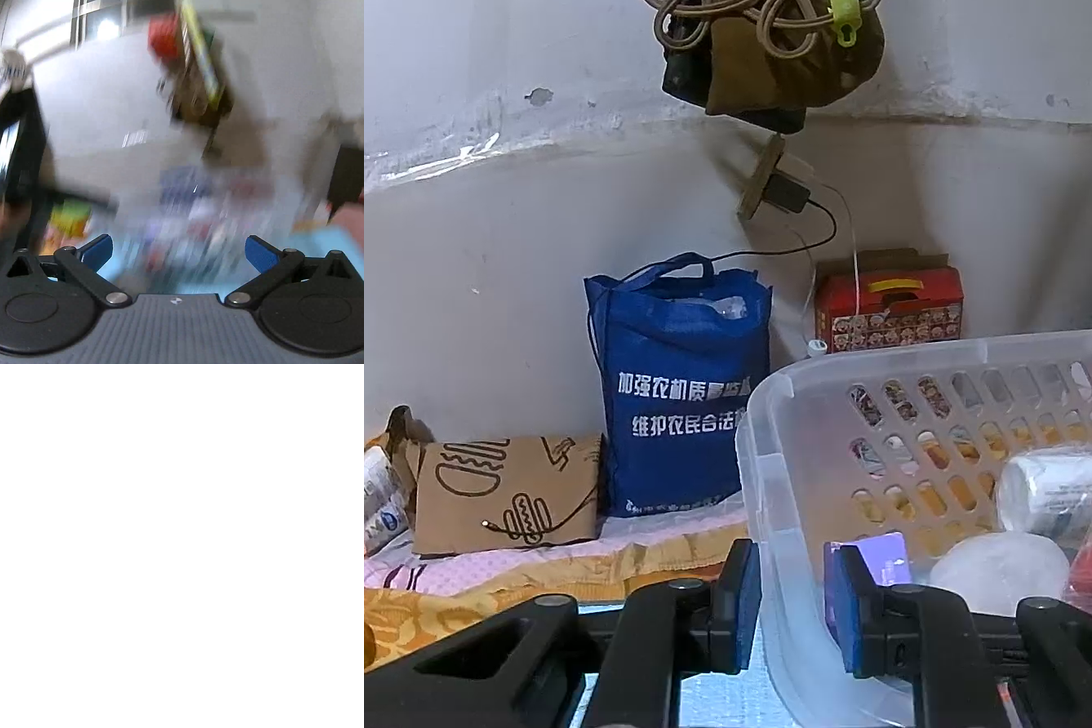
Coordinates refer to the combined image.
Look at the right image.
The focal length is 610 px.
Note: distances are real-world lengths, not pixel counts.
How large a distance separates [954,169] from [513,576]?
3.049 ft

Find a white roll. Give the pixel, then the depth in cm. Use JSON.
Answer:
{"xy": [1055, 492], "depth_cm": 23.0}

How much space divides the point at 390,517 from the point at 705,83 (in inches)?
30.19

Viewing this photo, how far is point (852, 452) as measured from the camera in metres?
0.263

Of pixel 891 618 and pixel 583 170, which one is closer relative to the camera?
pixel 891 618

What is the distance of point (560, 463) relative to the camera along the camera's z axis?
2.965 feet

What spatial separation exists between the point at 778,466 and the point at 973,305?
99.2 cm

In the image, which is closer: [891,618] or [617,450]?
[891,618]

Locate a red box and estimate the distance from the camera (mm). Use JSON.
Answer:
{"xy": [889, 300], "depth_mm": 972}

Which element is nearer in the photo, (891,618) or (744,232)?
(891,618)

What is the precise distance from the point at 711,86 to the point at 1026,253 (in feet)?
2.363

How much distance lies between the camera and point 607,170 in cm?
83.8

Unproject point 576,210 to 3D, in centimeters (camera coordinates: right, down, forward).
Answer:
(-22.1, -22.4, 84.7)

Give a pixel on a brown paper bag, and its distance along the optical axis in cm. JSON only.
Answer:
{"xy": [509, 497], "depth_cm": 86.5}

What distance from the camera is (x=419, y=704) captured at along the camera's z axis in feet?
0.199

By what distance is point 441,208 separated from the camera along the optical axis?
0.794 metres

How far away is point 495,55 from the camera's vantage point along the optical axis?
73.8 cm

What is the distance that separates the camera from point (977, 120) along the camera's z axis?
93.6 centimetres

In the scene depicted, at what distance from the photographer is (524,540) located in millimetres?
819

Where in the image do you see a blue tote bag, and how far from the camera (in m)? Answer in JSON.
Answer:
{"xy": [676, 398], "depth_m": 0.823}

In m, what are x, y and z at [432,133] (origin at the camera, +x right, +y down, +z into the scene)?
(-0.428, -0.335, 0.755)
